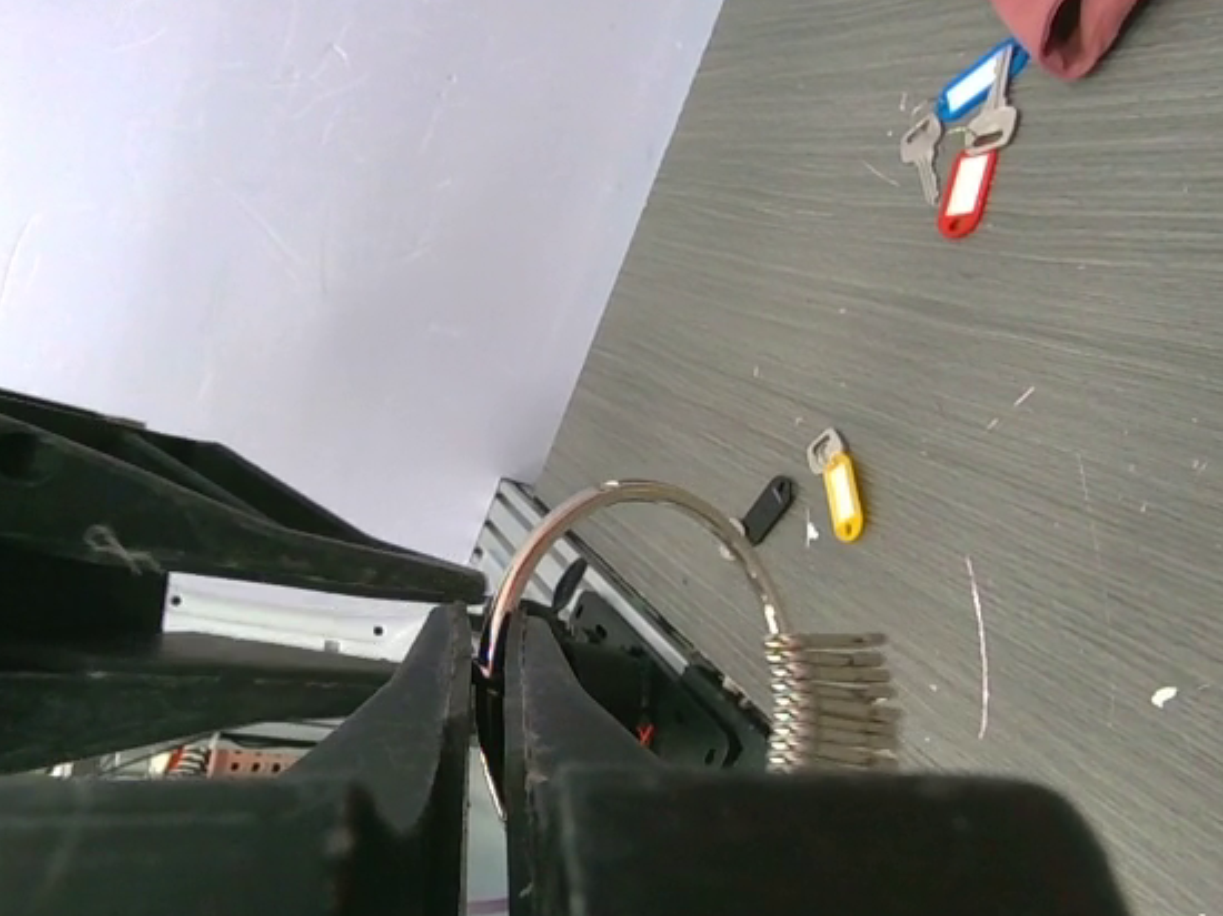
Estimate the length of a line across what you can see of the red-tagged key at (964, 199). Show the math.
True span ≈ 4.0 cm
Endpoints: (955, 236), (975, 157)
Span in pixels = √((975 − 955)² + (236 − 157)²) = 81 px
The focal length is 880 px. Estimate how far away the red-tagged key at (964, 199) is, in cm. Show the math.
Distance from the camera = focal length × true span ÷ span in pixels = 880 × 4.0 ÷ 81 = 43.5 cm
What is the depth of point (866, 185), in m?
0.495
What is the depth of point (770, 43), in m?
0.602
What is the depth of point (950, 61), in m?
0.456
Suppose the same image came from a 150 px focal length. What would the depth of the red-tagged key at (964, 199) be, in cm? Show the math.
Distance from the camera = focal length × true span ÷ span in pixels = 150 × 4.0 ÷ 81 = 7.4 cm
